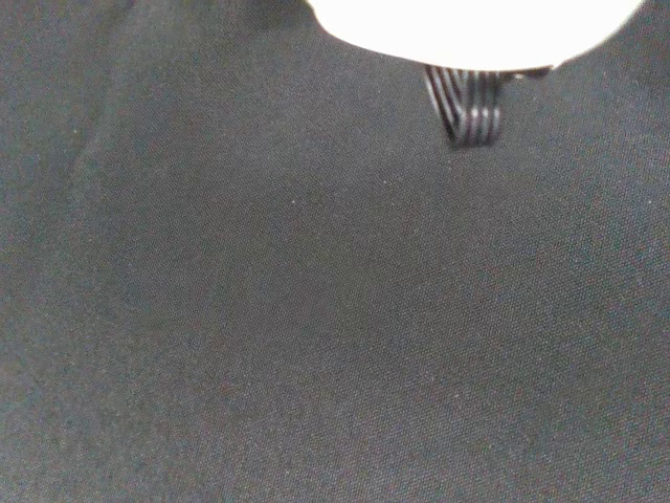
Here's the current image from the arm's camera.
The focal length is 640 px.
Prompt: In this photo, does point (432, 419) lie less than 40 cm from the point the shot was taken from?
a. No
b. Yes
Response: b

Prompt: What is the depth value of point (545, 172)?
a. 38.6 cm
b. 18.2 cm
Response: b

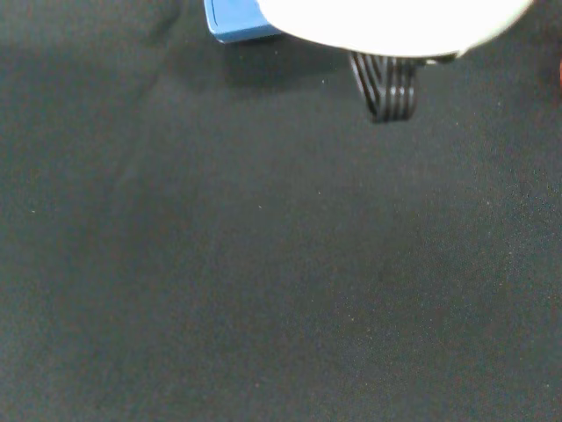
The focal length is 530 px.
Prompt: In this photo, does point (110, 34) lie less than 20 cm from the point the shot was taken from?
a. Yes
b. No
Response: b

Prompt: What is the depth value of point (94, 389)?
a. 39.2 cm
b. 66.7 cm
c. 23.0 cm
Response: c

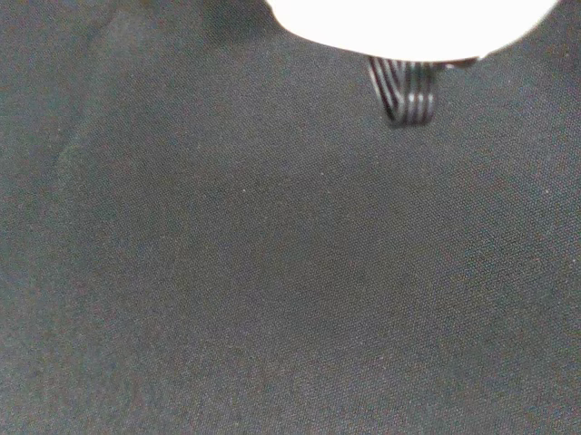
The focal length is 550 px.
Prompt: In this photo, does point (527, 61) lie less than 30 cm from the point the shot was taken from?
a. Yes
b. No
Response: a

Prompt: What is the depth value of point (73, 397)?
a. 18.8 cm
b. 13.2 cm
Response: a

